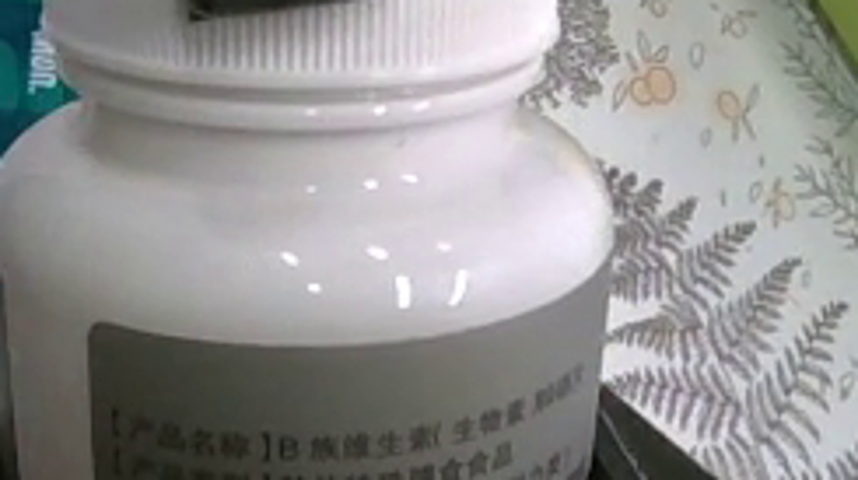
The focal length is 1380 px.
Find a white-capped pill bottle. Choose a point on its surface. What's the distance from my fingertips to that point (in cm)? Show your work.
Where the fingertips would meet: at (303, 399), depth ≈ 14.9 cm
White-capped pill bottle: at (302, 261), depth ≈ 9.0 cm
Forward = object depth - fingertip depth = 9.0 - 14.9 = -5.9 cm
Right of the fingertips ≈ 0.0 cm
Down from the fingertips ≈ -1.7 cm
Total distance = sqrt(forward^2 + right^2 + down^2) = sqrt((-5.9)^2 + 0.0^2 + (-1.7)^2) = 6.1 cm
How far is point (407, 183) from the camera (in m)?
0.09
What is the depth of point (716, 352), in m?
0.38
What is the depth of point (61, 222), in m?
0.10
